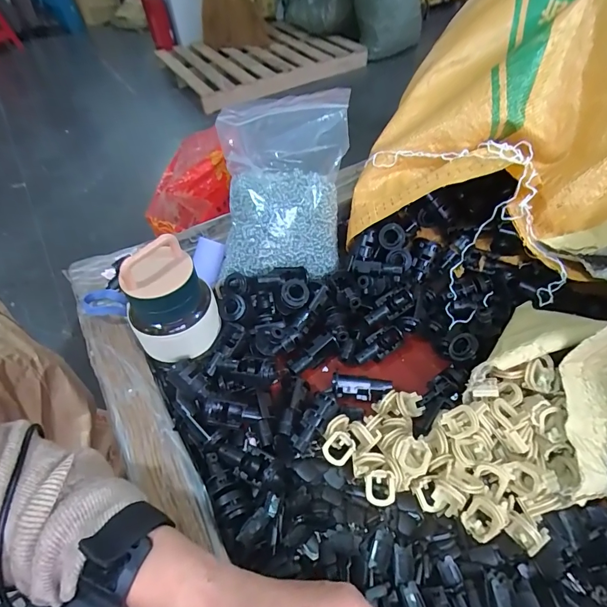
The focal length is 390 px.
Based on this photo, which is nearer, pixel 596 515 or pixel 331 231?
pixel 596 515

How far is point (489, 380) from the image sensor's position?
12.35 inches

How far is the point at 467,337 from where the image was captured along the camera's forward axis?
0.349 m

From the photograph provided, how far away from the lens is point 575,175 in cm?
35.6

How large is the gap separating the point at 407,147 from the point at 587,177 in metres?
0.165

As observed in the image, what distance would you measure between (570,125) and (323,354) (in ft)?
1.078

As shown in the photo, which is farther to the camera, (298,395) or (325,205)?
(325,205)

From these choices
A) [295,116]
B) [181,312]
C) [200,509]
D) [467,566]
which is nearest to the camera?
[467,566]

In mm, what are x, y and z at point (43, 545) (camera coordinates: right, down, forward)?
(-139, 129, 209)

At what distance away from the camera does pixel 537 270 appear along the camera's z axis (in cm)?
37.8

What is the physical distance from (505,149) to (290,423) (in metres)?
0.328

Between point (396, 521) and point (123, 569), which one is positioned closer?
point (123, 569)

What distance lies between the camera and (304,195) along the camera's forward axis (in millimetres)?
403

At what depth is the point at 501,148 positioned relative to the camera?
377 mm

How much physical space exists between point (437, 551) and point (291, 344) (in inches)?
8.02

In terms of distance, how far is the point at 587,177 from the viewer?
13.66 inches

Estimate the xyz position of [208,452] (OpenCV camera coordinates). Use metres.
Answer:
(-0.077, 0.120, 0.314)

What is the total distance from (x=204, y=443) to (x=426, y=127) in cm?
37.4

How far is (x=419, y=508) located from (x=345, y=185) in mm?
388

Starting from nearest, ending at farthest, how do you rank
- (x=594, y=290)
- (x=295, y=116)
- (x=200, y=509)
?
(x=200, y=509) → (x=594, y=290) → (x=295, y=116)

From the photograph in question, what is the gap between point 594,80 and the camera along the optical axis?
35.7cm

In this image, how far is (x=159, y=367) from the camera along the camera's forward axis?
1.223 ft

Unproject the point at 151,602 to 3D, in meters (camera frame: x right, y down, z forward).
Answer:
(-0.079, 0.155, 0.203)
